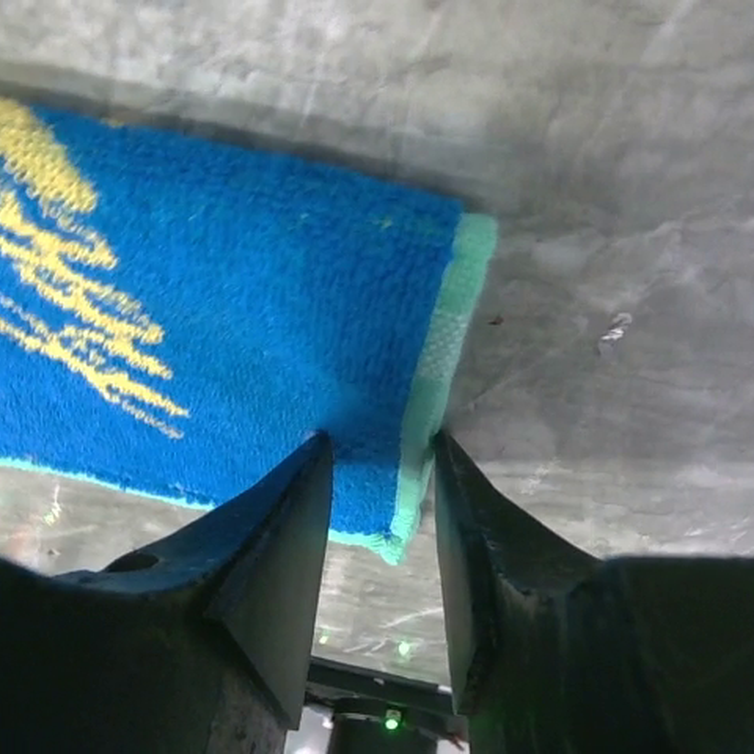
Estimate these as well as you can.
(1) Compared with the jaws, is the towel at pixel [131, 307] on the left or the right?
(A) right
(B) left
Solution: B
(2) Depth estimate for the towel at pixel [131, 307], please.
(A) 12.3 inches
(B) 7.6 inches
(C) 2.9 inches
(D) 4.7 inches
Solution: D
